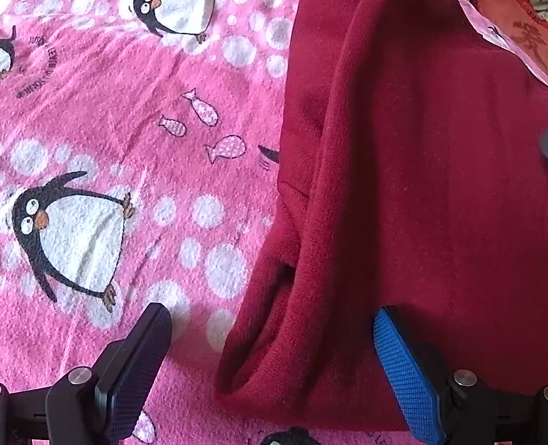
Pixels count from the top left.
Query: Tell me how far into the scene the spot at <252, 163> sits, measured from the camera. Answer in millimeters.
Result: About 154 millimeters.
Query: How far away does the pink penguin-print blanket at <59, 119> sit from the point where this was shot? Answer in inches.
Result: About 4.9 inches.
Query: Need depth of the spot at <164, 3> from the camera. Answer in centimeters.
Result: About 15.6 centimeters.
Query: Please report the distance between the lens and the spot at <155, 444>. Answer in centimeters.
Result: About 9.3 centimeters.
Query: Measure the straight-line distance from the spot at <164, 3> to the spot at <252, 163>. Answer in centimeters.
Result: About 11.3 centimeters.
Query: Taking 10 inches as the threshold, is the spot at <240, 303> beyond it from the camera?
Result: Nope.
